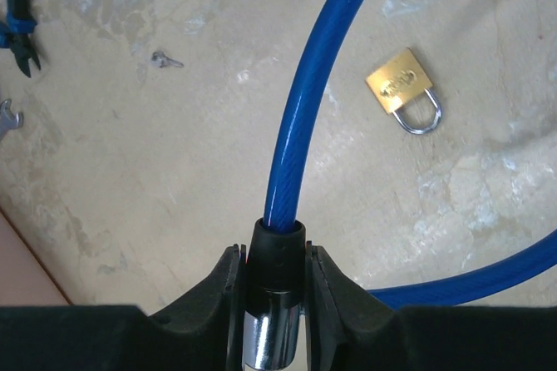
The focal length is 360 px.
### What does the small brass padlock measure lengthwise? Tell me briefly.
Around 0.058 m long.

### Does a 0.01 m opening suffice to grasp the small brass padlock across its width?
No.

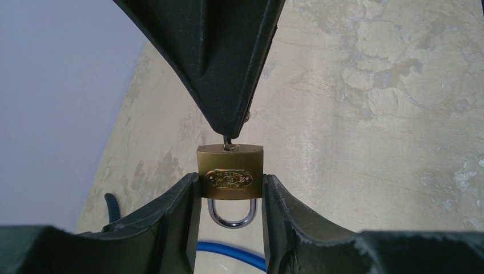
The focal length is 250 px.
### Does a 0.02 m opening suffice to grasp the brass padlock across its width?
No.

